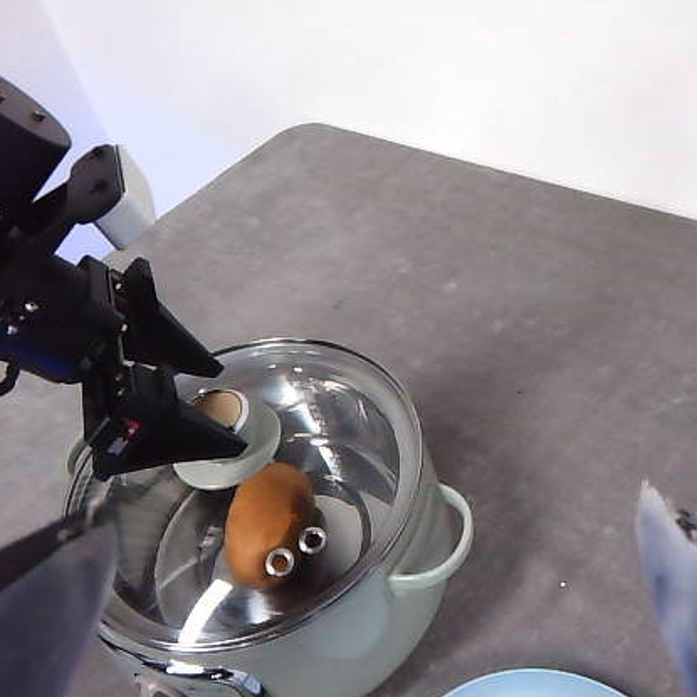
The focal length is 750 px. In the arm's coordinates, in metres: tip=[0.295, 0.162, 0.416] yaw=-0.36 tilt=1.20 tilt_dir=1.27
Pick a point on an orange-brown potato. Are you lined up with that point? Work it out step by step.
Orange-brown potato: at (272, 508)
Where the gripper would land if lowered vertically: below the image
Error right in the image ≈ -0.112 m
Error up in the image ≈ 0.230 m
Image right, in the arm's axes = (cos(yaw), sin(yaw)) = (cos(-0.36), sin(-0.36)) = (0.936, -0.352)
Image up, in the arm's axes = (-sin(yaw), cos(yaw)) = (0.352, 0.936)
Move = error right · image right + error up · image up = -0.112 · (0.936, -0.352) + 0.230 · (0.352, 0.936) = (-0.024, 0.255) m
New position = tip + move = (0.295, 0.162) + (-0.024, 0.255) = (0.271, 0.417) m
Length of the move = √((-0.024)² + 0.255²) = 0.256 m
Lined up (within 0.02 m)? 0.256 ≥ 0.02, so no
